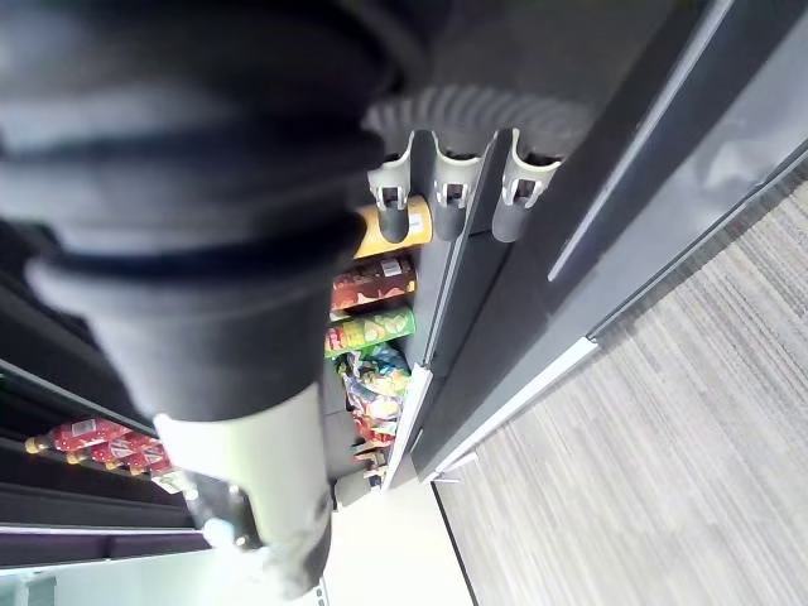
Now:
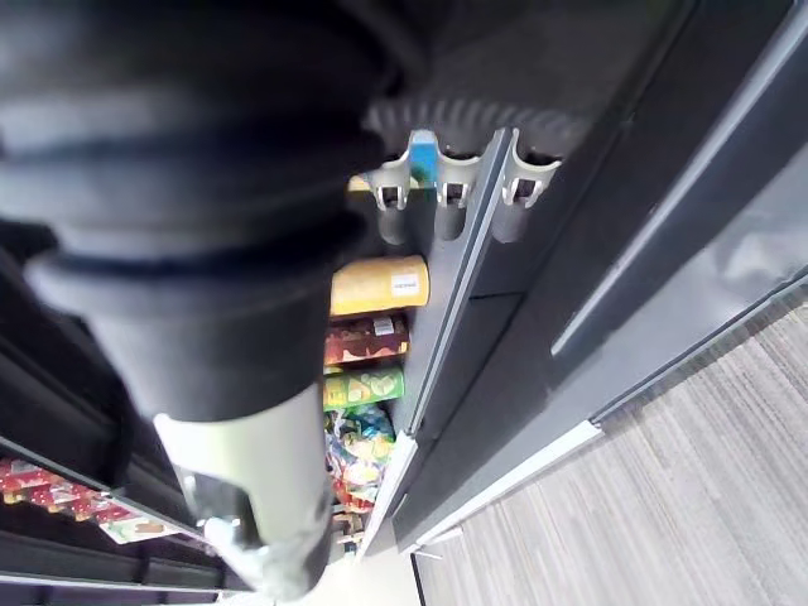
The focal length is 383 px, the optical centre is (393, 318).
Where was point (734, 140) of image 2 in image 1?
[709, 52]
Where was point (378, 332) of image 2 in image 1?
[387, 274]
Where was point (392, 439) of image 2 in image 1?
[407, 374]
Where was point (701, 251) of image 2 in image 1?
[682, 165]
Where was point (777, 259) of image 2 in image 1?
[751, 163]
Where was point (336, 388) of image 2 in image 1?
[353, 330]
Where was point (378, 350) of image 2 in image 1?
[388, 290]
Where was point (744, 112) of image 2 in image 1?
[717, 24]
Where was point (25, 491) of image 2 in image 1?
[86, 451]
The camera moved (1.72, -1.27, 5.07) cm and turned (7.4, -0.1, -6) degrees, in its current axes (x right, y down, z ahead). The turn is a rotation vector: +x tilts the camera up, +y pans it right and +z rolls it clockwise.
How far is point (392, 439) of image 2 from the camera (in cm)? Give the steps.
Match in image 1: (407, 374)
Lens distortion: small
Without the rotation = (407, 374) rotated by (-7.4, 0.1, 6) degrees = (399, 427)
Disparity in y = 427 - 439 = -12 px
Pixels from centre = 427 - 318 = 109 px
Depth = (focal length * move down - pixels from centre * move ahead) / disparity = (383 * (-1.27) - 109 * 5.07) / (-12) = (-486.41 - 552.63) / (-12) = -1039.04 / (-12) = 86.6 cm
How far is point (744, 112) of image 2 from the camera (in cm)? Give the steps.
Match in image 1: (717, 24)
Lens distortion: too large to triangulate
Depth ≈ 42.2 cm
